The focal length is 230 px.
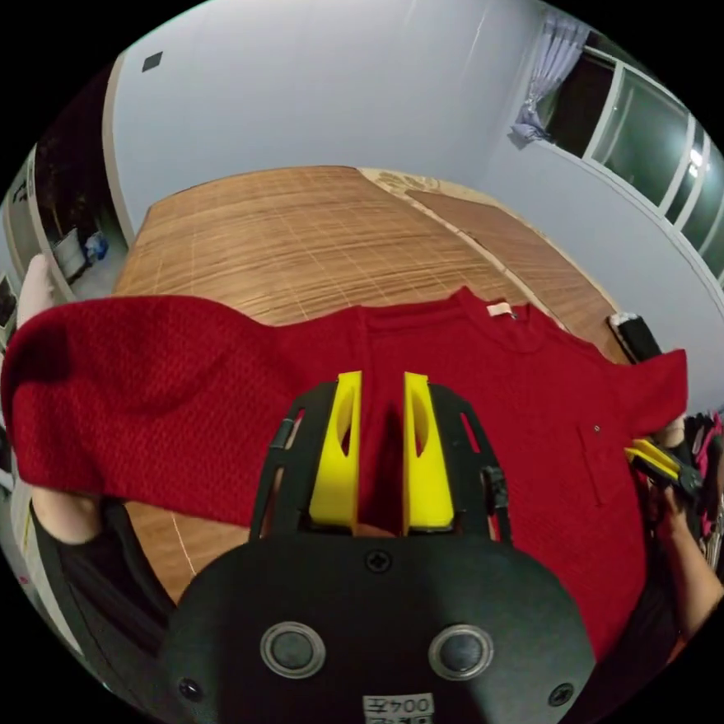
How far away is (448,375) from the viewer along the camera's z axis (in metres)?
0.26

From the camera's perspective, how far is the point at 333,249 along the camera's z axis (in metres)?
0.39

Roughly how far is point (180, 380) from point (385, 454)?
0.20 meters

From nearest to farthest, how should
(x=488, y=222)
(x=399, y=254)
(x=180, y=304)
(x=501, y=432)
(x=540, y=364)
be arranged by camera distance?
(x=180, y=304) → (x=501, y=432) → (x=540, y=364) → (x=399, y=254) → (x=488, y=222)

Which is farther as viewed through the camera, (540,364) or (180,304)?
(540,364)

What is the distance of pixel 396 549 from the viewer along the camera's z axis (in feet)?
0.14

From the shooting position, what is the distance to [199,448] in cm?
17.1

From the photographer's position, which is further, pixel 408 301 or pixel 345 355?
pixel 408 301

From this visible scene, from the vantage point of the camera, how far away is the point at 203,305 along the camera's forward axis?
180mm

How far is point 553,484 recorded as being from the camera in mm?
194

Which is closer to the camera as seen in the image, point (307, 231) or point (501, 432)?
point (501, 432)

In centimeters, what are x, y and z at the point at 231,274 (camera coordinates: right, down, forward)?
(-20.8, -14.1, 32.5)

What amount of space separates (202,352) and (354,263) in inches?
11.03

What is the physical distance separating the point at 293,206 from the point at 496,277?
1.686 feet

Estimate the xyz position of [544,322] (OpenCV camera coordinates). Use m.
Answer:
(0.344, -0.083, 0.352)

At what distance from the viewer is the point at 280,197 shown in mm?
534

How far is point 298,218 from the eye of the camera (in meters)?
0.46

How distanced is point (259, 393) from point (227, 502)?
0.329 feet

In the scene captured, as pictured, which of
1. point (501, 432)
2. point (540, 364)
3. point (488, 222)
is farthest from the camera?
point (488, 222)

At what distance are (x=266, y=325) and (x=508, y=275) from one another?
52.4cm

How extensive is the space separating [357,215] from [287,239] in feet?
0.67

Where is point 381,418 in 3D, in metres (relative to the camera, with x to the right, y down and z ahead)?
(0.019, 0.055, 0.219)

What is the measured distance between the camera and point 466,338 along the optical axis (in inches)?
11.84
